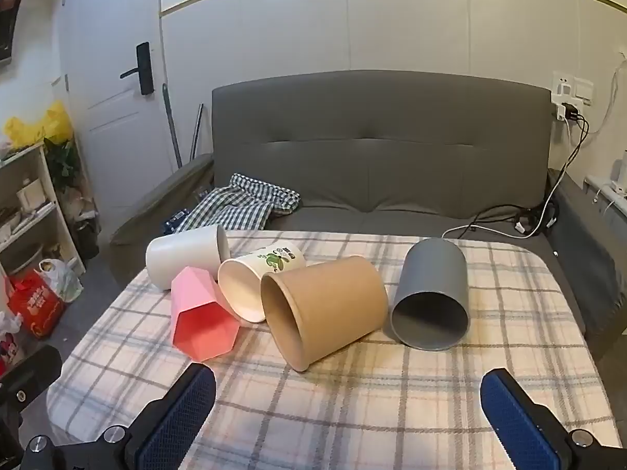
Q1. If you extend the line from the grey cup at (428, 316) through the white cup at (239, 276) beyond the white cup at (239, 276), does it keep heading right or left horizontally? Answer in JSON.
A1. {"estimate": "left"}

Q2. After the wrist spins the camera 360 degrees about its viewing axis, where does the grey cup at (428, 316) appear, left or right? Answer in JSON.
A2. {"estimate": "right"}

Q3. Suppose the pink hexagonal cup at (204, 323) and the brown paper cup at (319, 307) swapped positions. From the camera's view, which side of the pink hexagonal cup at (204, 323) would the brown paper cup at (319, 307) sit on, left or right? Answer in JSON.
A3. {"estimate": "left"}

